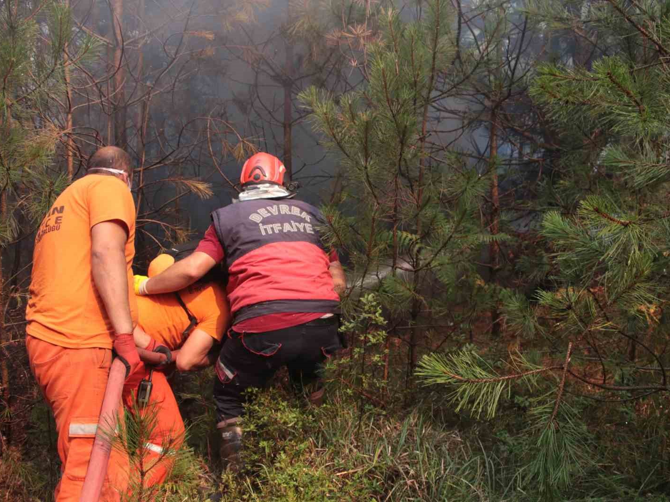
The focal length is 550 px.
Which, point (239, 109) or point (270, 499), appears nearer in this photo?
point (270, 499)

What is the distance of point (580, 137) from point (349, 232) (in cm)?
253

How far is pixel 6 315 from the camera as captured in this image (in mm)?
4206

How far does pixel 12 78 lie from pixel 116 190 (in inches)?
45.3

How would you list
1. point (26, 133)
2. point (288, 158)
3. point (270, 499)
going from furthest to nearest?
point (288, 158) > point (26, 133) > point (270, 499)

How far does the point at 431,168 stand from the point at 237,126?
2.18 m

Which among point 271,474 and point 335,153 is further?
point 335,153

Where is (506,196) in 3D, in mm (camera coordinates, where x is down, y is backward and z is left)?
(-527, -5347, -1660)

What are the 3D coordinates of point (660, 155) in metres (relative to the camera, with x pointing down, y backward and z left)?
(-0.47, -2.72, -1.60)

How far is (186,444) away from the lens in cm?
333

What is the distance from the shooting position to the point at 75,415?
2.66 metres

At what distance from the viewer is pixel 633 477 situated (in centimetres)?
294

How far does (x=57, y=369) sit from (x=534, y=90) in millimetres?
2542

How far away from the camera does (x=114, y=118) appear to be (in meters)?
5.01

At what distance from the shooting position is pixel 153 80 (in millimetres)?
5129

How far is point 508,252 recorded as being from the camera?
16.8ft

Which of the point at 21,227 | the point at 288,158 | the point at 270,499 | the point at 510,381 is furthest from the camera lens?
the point at 288,158

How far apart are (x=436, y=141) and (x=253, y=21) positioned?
6.88ft

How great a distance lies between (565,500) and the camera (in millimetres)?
2674

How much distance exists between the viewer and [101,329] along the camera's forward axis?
2.78m

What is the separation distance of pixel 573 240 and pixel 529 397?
1545 mm

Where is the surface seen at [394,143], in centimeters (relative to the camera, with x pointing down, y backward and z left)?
(-64, -329, -35)

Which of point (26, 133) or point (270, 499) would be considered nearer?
point (270, 499)
